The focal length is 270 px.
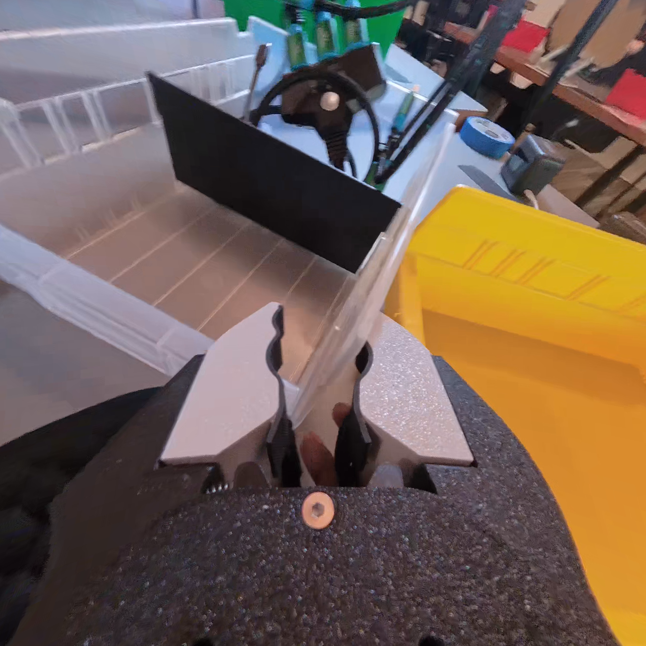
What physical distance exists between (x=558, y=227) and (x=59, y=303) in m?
0.299

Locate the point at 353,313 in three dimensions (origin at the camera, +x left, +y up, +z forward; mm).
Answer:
(-13, 4, 117)

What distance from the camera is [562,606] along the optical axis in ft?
0.140

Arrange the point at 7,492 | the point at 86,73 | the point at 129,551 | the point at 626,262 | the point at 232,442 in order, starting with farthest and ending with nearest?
the point at 626,262 > the point at 86,73 > the point at 7,492 > the point at 232,442 > the point at 129,551

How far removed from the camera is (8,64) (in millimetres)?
131

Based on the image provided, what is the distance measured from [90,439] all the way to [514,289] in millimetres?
289

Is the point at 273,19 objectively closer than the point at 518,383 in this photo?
No

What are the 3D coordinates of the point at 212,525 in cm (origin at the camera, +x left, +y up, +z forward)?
(1.9, -3.6, 4.8)

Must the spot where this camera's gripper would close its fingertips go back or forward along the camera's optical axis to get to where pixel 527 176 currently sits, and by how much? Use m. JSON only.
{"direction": "forward", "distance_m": 0.264}

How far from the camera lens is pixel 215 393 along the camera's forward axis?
78 mm

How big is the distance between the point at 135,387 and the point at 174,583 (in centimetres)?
14.3

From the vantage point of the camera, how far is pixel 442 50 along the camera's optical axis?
178.1 cm

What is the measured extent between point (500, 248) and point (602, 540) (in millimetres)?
202

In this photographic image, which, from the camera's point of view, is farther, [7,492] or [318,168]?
[318,168]

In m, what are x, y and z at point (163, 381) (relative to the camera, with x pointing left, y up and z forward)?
(0.096, -0.035, 0.162)

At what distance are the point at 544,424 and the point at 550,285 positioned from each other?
108 millimetres

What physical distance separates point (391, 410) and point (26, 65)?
0.769ft

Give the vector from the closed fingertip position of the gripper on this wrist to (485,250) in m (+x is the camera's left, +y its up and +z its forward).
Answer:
(-0.119, 0.044, 0.051)

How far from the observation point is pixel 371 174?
224 millimetres

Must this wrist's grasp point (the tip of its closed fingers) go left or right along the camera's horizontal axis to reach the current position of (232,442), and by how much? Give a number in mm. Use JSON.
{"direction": "left", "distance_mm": 20}

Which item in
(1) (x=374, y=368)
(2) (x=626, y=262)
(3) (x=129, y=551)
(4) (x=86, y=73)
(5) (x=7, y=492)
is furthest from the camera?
(2) (x=626, y=262)

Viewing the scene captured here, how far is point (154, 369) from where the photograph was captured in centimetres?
16.2

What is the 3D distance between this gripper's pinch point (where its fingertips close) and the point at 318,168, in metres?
0.099

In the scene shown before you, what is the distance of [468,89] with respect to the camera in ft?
3.664

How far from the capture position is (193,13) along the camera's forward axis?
0.429 metres

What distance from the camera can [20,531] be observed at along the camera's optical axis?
0.104 metres

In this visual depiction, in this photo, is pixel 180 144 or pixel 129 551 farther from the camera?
pixel 180 144
